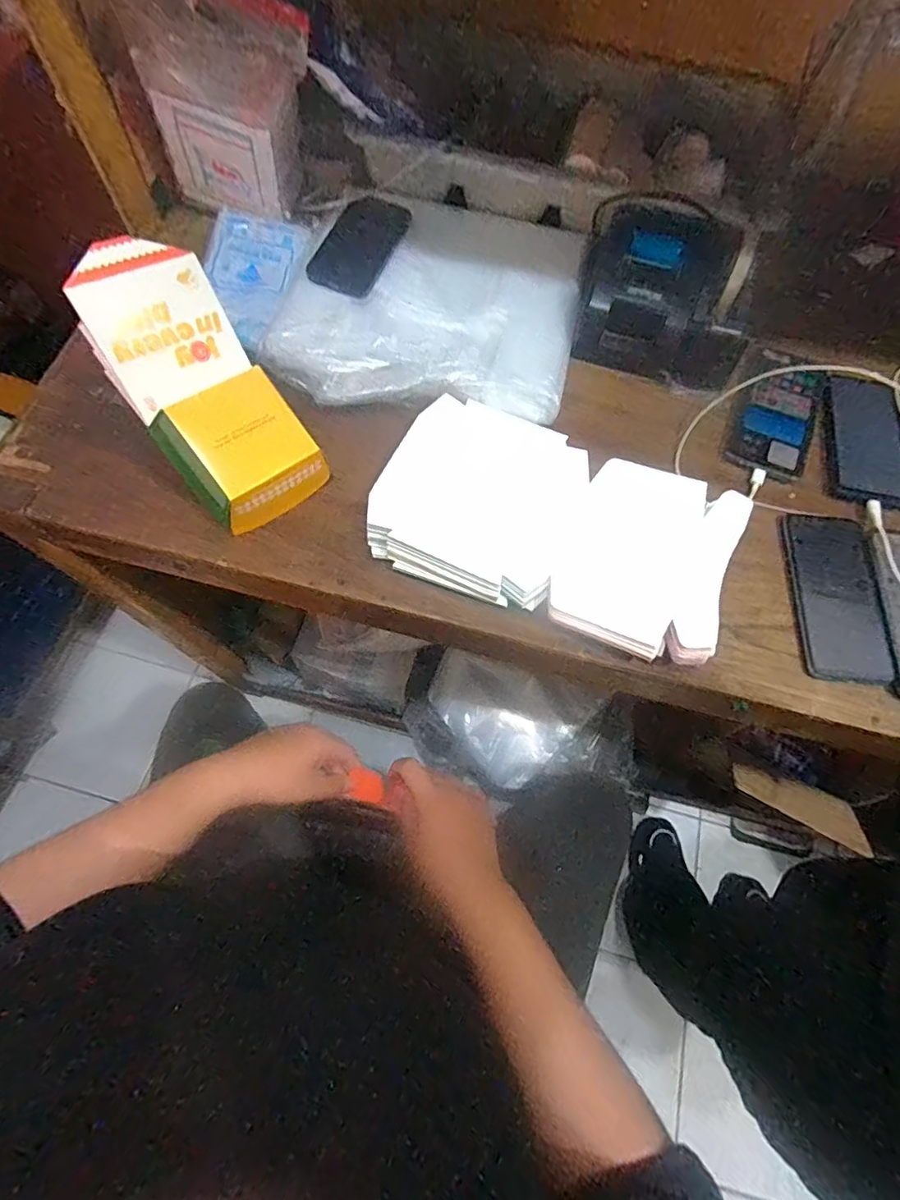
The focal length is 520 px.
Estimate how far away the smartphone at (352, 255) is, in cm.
61.0
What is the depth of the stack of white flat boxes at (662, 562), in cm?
48.0
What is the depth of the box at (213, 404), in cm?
46.2
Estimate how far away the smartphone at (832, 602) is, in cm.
48.9
